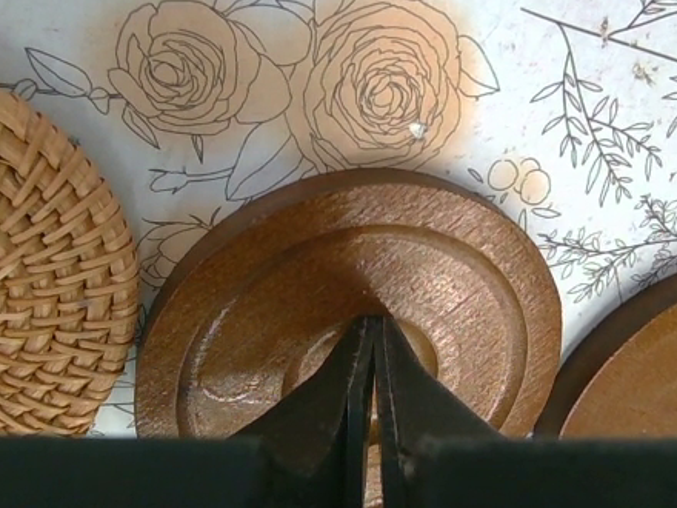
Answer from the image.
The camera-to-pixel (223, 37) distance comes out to 0.119 m.
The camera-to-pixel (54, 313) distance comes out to 0.127 m.
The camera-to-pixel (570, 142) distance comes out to 0.146 m.
